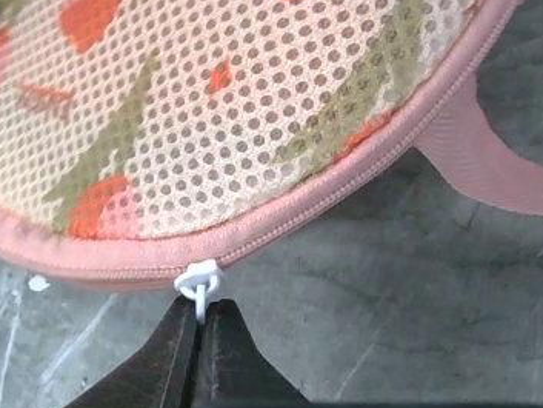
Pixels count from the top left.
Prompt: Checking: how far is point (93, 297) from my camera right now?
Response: 21.6 cm.

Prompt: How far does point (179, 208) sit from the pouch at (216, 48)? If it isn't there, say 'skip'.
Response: 3.2 cm.

